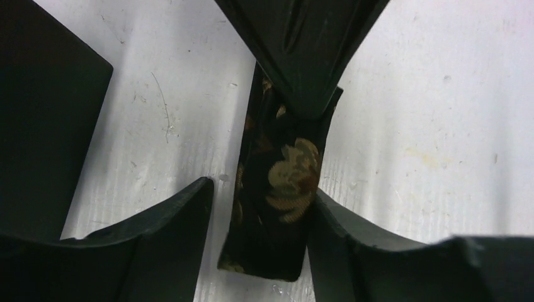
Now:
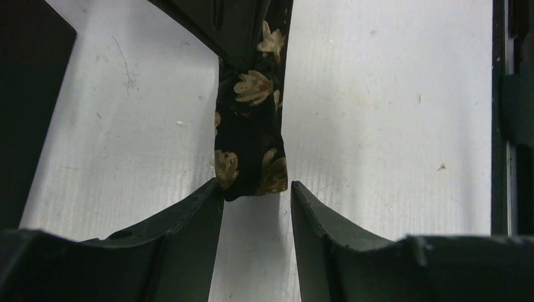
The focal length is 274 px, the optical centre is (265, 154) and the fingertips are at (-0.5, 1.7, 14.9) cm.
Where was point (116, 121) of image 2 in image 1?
[153, 172]
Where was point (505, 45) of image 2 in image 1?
out of view
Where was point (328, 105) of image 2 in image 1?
[390, 162]
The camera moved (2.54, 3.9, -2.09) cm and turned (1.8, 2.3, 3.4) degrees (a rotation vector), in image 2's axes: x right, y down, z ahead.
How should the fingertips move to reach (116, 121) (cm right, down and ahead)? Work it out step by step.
In image 1: (153, 172)
Lens distortion: small
With the camera's turn undone = (153, 172) rotated by (-1.8, -2.3, -3.4) degrees = (141, 188)
Disparity in y = 188 − 121 = 67 px
Pixels from centre = 188 − 154 = 34 px
Depth = (focal length × move down − pixels from centre × move ahead) ÷ disparity = (274 × 3.9 − 34 × (-2.09)) ÷ 67 = (1068.6 − (-71.06)) ÷ 67 = 1139.66 ÷ 67 = 17.0 cm
Right of the camera = (x − centre x) × depth ÷ focal length = (116 − 265) × 17.0 ÷ 274 = -9.2 cm
Down from the camera = (y − centre y) × depth ÷ focal length = (121 − 154) × 17.0 ÷ 274 = -2.0 cm
Offset = (right, down, depth) − fingertips = (-9.2, -2.0, 17.0) − (-0.5, 1.7, 14.9) = (-8.7, -3.7, 2.1) cm
If I closed now, would that point be between the fingertips? no
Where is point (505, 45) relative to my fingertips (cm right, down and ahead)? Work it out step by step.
In image 1: out of view, so can't triangulate
Depth ≈ 20.6 cm
Right of the camera ≈ 18.4 cm
Down from the camera ≈ -8.3 cm
Offset = (right, down, depth) − fingertips = (18.4, -8.3, 20.6) − (-0.5, 1.7, 14.9) = (18.9, -10.0, 5.7) cm
If I closed now, would that point be between the fingertips? no
